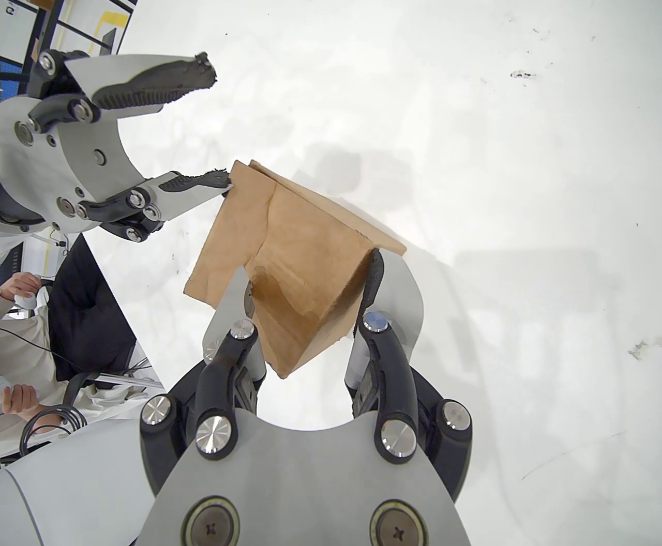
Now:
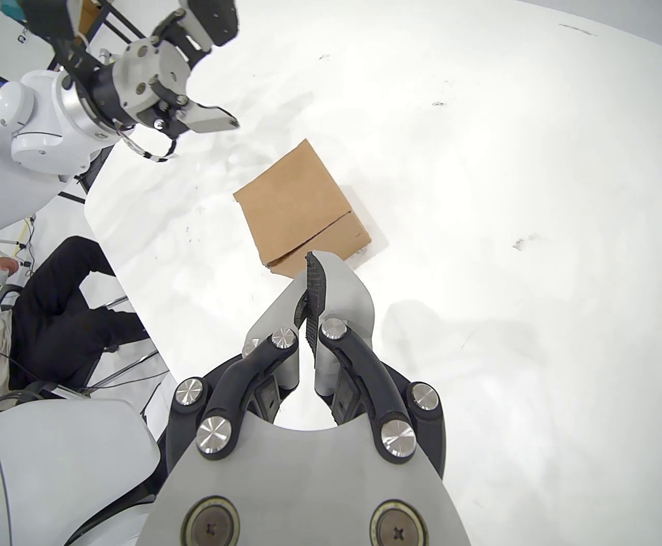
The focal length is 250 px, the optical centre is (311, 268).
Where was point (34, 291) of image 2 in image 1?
[63, 287]
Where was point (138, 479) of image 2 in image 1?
hidden
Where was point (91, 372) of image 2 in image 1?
[129, 357]
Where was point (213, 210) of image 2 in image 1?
[197, 234]
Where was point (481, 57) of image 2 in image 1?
out of view
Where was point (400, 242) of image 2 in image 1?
[442, 317]
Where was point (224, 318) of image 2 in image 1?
hidden
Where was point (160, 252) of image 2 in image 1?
[151, 280]
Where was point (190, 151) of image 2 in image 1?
[163, 151]
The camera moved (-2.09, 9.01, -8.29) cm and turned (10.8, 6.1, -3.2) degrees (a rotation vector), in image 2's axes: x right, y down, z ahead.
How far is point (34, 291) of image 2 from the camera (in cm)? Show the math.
In image 1: (63, 287)
Lens distortion: too large to triangulate
Depth by eye ≈ 84.8 cm
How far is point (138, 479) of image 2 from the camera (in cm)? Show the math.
In image 1: hidden, so can't triangulate
Depth by eye ≈ 34.1 cm
